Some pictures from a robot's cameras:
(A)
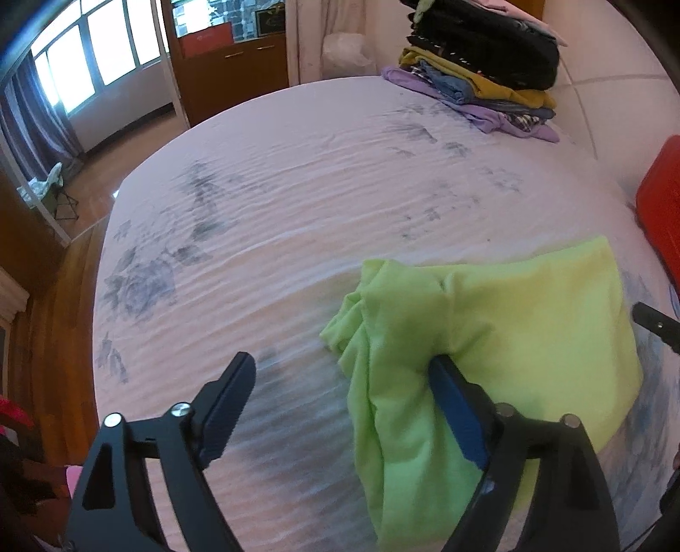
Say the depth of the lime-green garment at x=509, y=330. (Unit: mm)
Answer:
Roughly 118 mm.
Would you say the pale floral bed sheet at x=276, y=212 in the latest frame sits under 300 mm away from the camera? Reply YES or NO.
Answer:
YES.
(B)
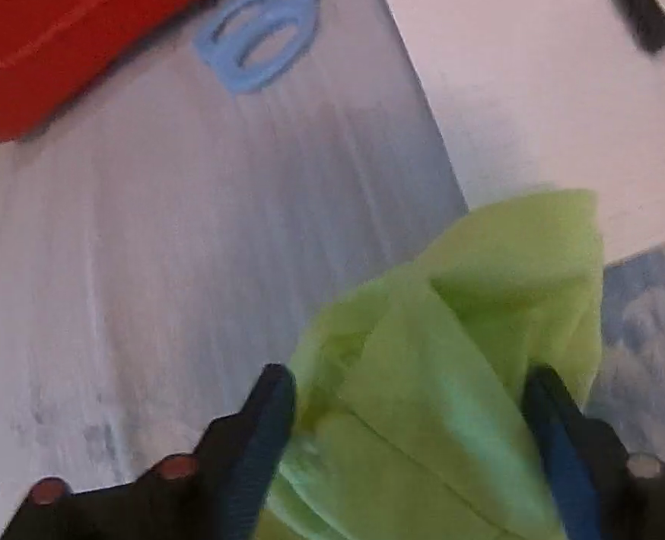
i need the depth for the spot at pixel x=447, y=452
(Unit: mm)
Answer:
Roughly 101 mm.
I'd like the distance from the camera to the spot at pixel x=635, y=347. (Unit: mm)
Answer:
Roughly 114 mm.
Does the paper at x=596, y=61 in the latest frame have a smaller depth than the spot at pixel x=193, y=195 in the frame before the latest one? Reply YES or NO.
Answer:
YES.
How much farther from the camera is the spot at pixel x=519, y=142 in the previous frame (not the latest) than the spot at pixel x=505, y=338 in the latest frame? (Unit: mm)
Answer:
176 mm.
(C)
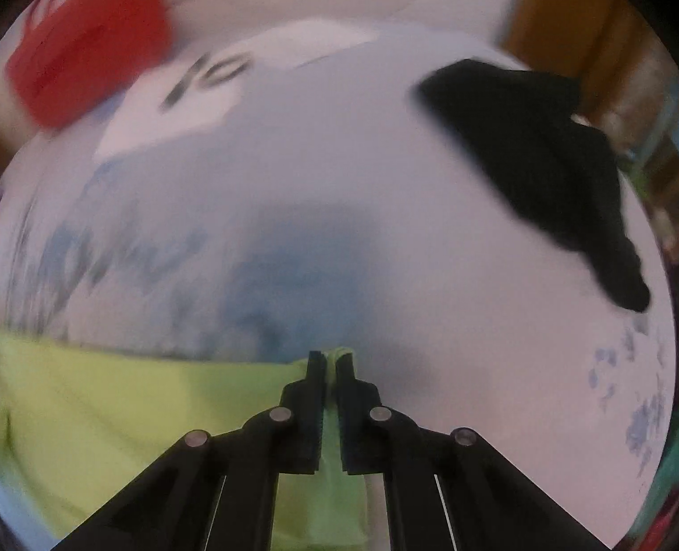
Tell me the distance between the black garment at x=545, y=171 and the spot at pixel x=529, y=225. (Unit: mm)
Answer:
Roughly 42 mm.
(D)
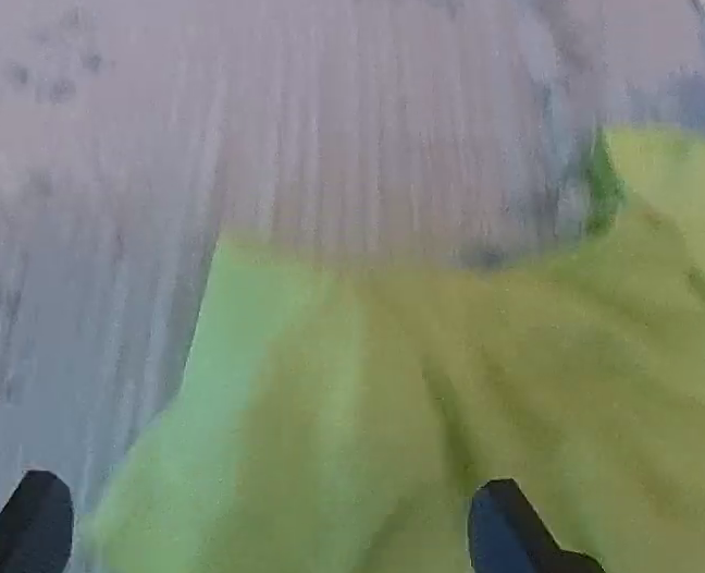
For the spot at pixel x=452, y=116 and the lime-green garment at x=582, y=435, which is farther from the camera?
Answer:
The spot at pixel x=452, y=116.
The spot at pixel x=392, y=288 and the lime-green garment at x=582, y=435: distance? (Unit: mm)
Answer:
Roughly 89 mm.
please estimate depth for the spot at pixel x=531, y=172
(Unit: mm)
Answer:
Roughly 300 mm.
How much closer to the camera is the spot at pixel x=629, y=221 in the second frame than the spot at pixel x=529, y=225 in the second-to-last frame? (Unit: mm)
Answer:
38 mm.
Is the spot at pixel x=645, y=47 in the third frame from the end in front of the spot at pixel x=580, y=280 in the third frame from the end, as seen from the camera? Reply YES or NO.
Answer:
NO.
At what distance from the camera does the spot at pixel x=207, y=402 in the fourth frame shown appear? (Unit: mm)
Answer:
Roughly 193 mm.
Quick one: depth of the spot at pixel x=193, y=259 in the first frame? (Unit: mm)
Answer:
Roughly 168 mm.
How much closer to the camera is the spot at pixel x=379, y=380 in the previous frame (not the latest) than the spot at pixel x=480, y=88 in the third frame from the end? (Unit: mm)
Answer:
21 mm.
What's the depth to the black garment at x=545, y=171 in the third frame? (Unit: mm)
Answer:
Roughly 141 mm.
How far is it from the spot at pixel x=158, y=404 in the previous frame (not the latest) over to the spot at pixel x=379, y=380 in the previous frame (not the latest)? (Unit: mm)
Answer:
Roughly 125 mm.
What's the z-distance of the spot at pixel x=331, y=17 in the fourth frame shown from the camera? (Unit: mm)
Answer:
Roughly 318 mm.
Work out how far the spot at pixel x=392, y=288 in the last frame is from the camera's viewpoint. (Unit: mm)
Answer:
Roughly 224 mm.
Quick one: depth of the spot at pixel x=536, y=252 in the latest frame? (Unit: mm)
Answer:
Roughly 282 mm.
